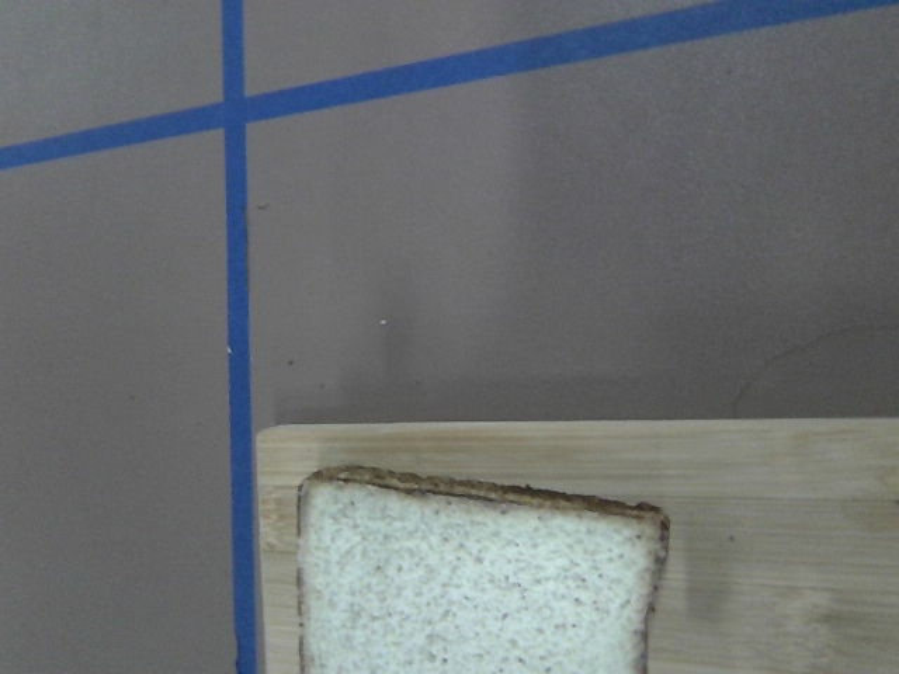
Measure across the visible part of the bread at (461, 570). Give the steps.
Real size ~ 10.5 cm
Edge pixels: (299, 570), (660, 570)
Size in pixels = 660 - 299 = 361 px
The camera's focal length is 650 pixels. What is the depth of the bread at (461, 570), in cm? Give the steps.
Depth = focal length * real size / size in pixels = 650 * 10.5 / 361 = 18.9 cm
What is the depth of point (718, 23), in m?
0.190
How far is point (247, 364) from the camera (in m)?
0.248
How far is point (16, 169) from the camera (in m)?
0.292
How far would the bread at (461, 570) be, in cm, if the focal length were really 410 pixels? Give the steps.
Depth = focal length * real size / size in pixels = 410 * 10.5 / 361 = 11.9 cm
